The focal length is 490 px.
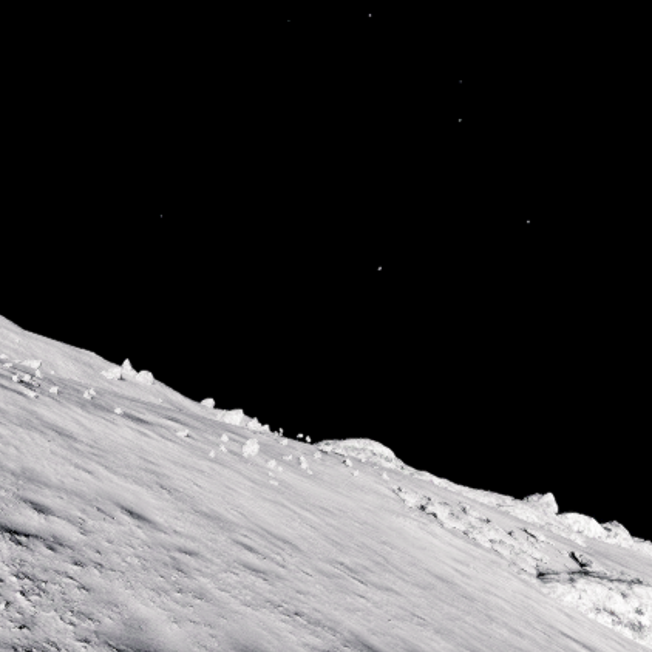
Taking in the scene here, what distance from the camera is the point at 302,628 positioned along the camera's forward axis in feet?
22.5

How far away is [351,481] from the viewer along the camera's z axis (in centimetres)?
2361

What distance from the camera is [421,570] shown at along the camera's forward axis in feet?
48.3

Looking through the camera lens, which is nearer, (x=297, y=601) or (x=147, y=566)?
(x=147, y=566)

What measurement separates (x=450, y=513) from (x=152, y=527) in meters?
19.6

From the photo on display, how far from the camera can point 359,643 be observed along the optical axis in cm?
741

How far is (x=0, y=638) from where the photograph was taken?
360 cm

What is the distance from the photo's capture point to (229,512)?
11.2 m

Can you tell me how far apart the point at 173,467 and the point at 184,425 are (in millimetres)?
7832

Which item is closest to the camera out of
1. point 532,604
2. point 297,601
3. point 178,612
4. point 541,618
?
point 178,612

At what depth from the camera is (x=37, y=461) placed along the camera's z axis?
826 cm

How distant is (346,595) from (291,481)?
30.4ft

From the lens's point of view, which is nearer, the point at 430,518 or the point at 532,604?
the point at 532,604

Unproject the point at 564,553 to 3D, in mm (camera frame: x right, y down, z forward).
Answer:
(12761, 12473, 28497)

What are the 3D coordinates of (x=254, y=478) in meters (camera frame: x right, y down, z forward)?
(-2.45, 5.07, 16.18)

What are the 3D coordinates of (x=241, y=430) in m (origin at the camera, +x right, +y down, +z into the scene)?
(-4.56, 5.57, 25.76)

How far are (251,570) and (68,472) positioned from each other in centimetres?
369

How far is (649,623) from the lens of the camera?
67.4 feet

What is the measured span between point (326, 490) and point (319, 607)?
11698 mm

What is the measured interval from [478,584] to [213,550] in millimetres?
11687

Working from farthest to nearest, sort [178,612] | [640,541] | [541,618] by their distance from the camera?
1. [640,541]
2. [541,618]
3. [178,612]

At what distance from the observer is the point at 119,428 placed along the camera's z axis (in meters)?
14.6

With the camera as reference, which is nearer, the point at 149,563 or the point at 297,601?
the point at 149,563
